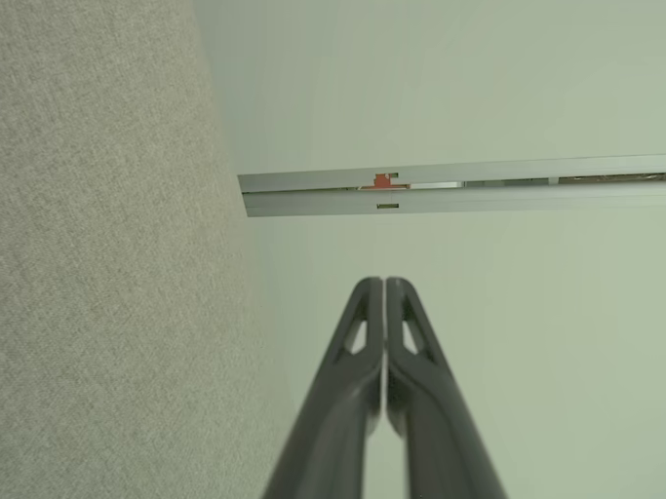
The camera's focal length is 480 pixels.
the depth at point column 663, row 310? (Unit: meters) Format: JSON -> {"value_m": 0.776}
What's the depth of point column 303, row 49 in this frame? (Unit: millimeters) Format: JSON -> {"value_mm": 654}
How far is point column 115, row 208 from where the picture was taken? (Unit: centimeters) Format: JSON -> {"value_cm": 24.3}
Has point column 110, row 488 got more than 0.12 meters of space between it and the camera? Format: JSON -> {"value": true}
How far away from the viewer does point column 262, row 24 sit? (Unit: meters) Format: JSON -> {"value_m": 0.647}
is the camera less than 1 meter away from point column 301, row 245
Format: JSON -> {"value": true}
